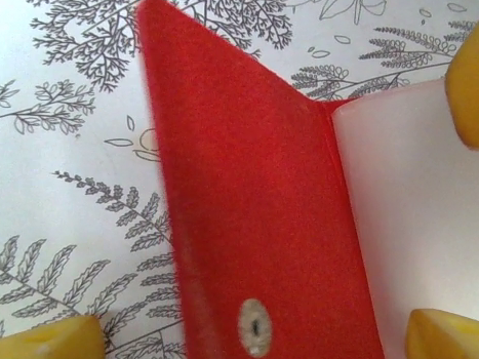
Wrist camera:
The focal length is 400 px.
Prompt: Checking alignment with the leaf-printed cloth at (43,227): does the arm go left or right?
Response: left

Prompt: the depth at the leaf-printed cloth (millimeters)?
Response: 106

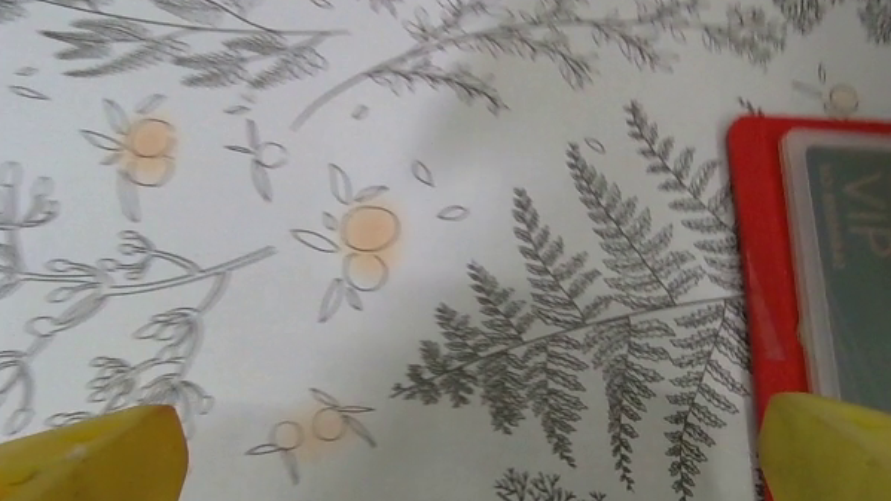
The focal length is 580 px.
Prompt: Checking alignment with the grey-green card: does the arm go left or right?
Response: right

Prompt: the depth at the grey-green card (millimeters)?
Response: 128

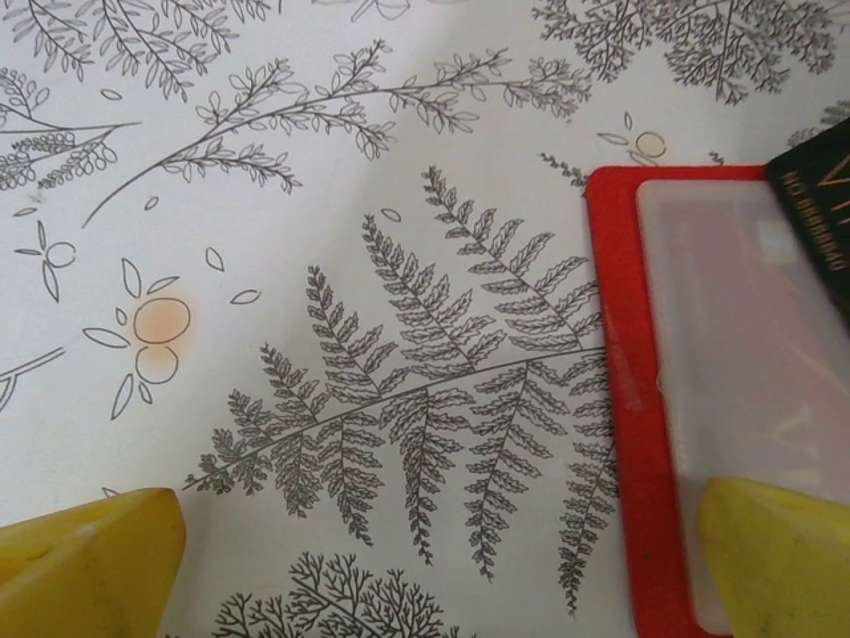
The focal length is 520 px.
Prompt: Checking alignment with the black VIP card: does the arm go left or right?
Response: right

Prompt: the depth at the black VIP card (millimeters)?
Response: 115

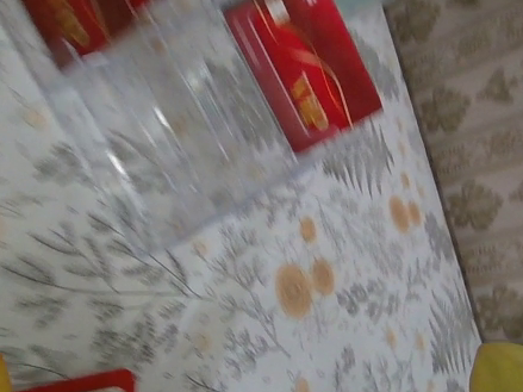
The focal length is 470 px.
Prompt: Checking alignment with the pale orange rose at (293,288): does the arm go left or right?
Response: right

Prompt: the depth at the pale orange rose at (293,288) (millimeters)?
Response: 334

